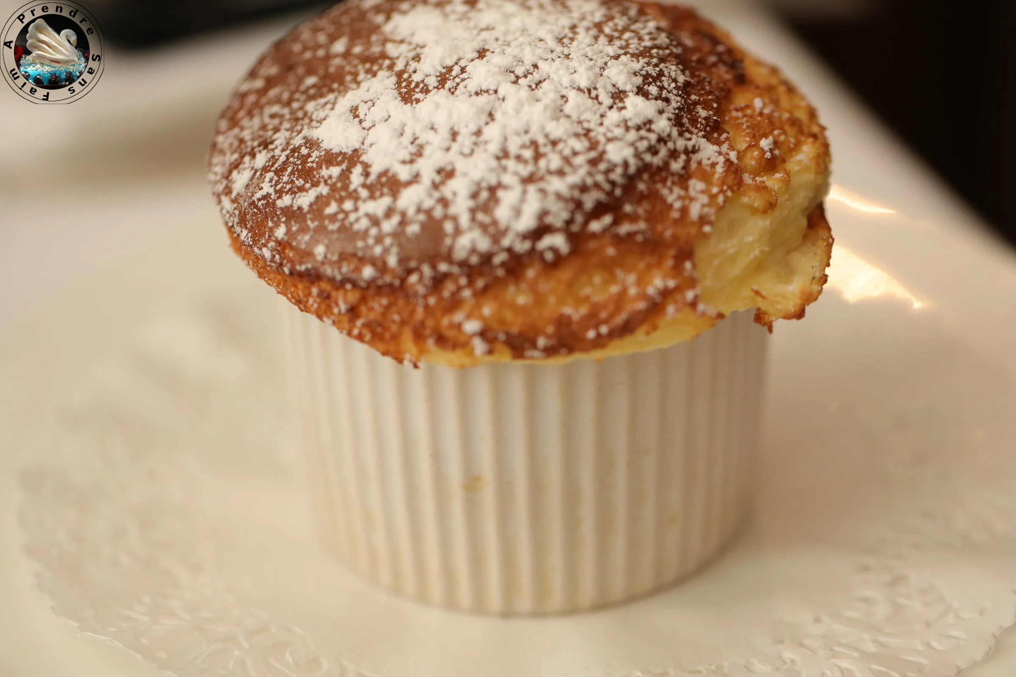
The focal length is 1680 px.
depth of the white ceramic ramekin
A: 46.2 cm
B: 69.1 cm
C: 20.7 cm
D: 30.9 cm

D: 30.9 cm

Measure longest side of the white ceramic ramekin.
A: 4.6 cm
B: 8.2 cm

B: 8.2 cm

